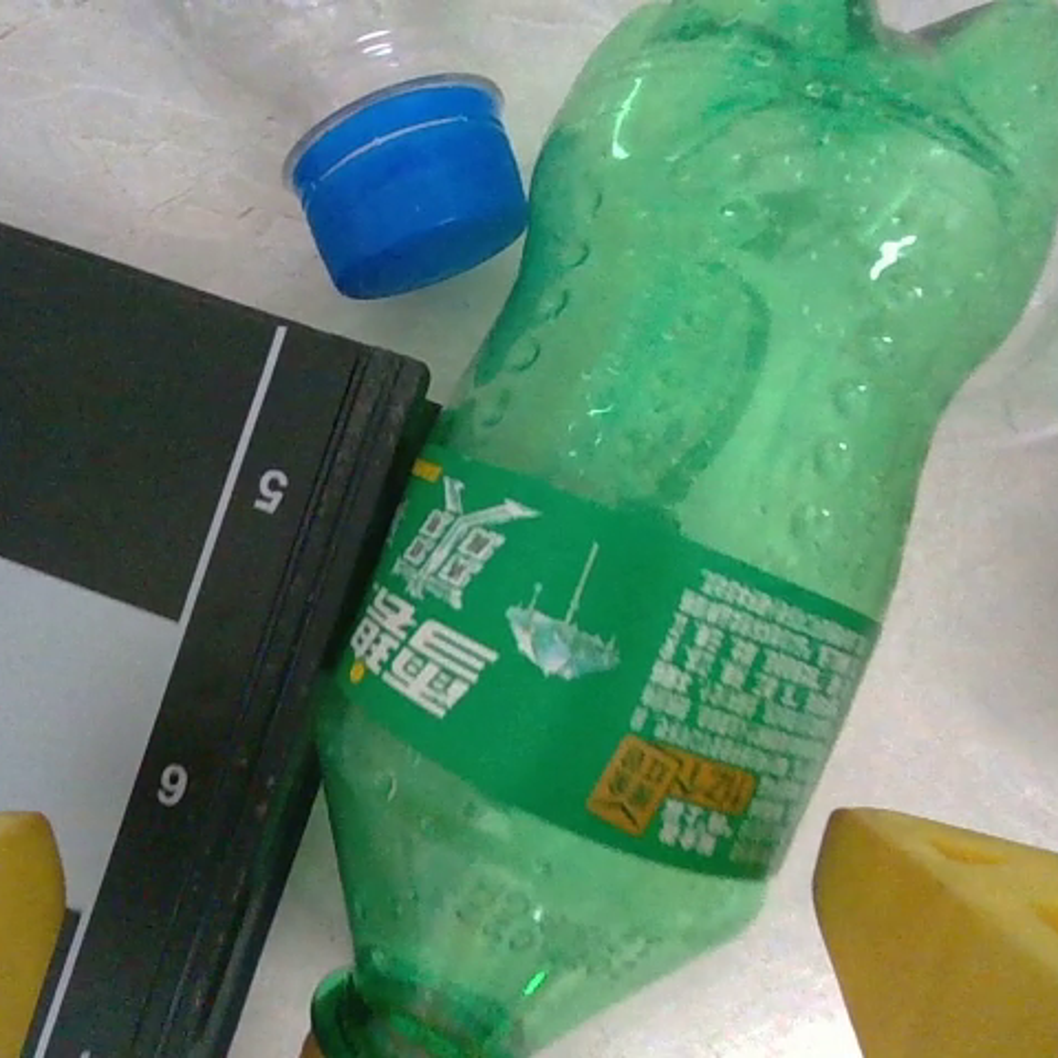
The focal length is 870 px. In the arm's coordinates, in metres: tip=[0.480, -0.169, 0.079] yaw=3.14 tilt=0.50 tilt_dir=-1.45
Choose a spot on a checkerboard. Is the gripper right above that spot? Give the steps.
Checkerboard: at (5, 549)
Spot straight below the gripper: (438, 859)
Error right in the picture: about -0.057 m
Error up in the picture: about 0.034 m
Picture right, in the arm's axes = (cos(yaw), sin(yaw)) = (cos(3.14), sin(3.14)) = (-1.000, 0.002)
Picture up, in the arm's axes = (-sin(yaw), cos(yaw)) = (-0.002, -1.000)
Move = error right * picture right + error up * picture up = -0.057 * (-1.000, 0.002) + 0.034 * (-0.002, -1.000) = (0.057, -0.034) m
New position = tip + move = (0.480, -0.169) + (0.057, -0.034) = (0.537, -0.203) m
Length of the move = sqrt(0.057^2 + (-0.034)^2) = 0.066 m
Lined up (within 0.02 m)? 0.066 >= 0.02, so no
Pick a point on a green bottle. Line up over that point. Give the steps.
Green bottle: at (688, 549)
Spot straight below the gripper: (438, 859)
Error right in the picture: about 0.026 m
Error up in the picture: about 0.033 m
Picture right, in the arm's axes = (cos(yaw), sin(yaw)) = (cos(3.14), sin(3.14)) = (-1.000, 0.002)
Picture up, in the arm's axes = (-sin(yaw), cos(yaw)) = (-0.002, -1.000)
Move = error right * picture right + error up * picture up = 0.026 * (-1.000, 0.002) + 0.033 * (-0.002, -1.000) = (-0.026, -0.033) m
New position = tip + move = (0.480, -0.169) + (-0.026, -0.033) = (0.454, -0.202) m
Length of the move = sqrt((-0.026)^2 + (-0.033)^2) = 0.042 m
Already lined up (within 0.02 m)? 0.042 >= 0.02, so no
